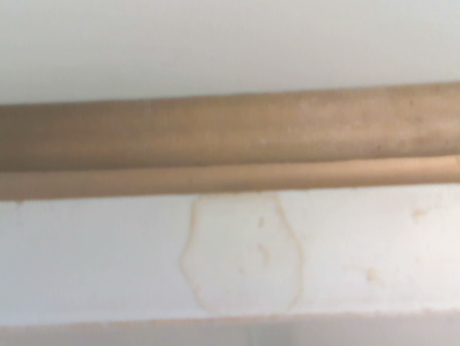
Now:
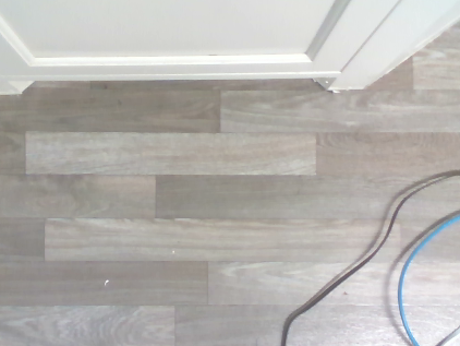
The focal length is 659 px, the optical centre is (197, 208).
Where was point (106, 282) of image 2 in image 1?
out of view
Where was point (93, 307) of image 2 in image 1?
out of view
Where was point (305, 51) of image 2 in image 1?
out of view
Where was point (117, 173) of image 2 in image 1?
out of view
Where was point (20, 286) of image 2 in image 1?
out of view
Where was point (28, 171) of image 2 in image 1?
out of view
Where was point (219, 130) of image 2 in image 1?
out of view
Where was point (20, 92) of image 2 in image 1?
out of view
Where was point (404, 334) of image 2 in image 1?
out of view
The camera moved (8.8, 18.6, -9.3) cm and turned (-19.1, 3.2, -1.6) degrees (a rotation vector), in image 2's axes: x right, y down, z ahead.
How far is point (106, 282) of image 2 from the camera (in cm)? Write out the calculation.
In image 1: out of view, so can't triangulate
Estimated depth ~ 101.7 cm
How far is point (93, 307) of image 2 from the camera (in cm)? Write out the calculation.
In image 1: out of view, so can't triangulate
Estimated depth ~ 101.5 cm
